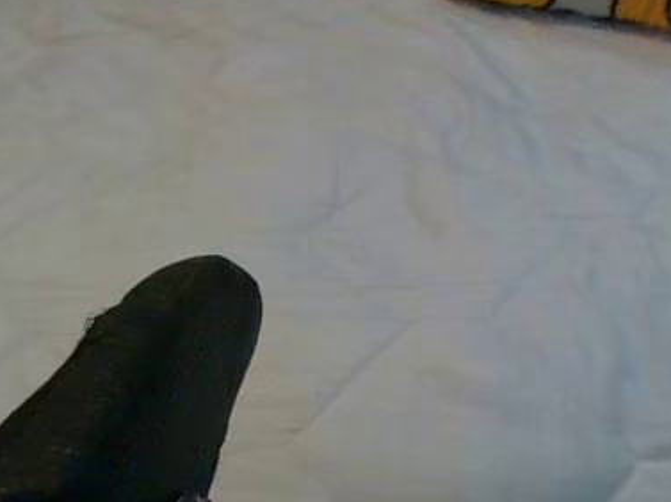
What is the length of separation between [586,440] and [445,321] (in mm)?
84

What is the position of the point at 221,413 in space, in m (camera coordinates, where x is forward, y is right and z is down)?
(0.090, -0.013, 0.020)

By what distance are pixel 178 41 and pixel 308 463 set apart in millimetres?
405

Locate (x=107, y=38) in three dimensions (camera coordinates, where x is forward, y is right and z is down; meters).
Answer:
(0.620, -0.185, -0.174)

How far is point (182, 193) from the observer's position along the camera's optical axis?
44.5 centimetres

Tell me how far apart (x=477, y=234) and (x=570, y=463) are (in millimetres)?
133

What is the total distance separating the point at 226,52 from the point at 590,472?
1.374 ft

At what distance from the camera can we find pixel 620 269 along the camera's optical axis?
347mm

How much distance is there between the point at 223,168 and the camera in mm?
458

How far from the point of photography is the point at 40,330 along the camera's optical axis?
0.38m

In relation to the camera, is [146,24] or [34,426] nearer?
[34,426]

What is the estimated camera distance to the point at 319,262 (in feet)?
1.26

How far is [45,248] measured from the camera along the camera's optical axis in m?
0.42

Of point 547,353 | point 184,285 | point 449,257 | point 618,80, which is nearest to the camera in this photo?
point 184,285

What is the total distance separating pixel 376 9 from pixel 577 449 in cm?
41.3

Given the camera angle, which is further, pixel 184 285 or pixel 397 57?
pixel 397 57

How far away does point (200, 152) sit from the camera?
1.558 feet

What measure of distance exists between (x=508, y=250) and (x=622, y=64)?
20.0 cm

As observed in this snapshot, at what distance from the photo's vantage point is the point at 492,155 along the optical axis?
428mm

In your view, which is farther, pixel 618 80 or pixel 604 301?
pixel 618 80

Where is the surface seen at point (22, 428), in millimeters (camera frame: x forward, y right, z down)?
(66, -27, 15)

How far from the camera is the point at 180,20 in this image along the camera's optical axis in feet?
2.07

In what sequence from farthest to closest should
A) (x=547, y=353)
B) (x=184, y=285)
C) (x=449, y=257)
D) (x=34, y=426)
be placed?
(x=449, y=257), (x=547, y=353), (x=184, y=285), (x=34, y=426)
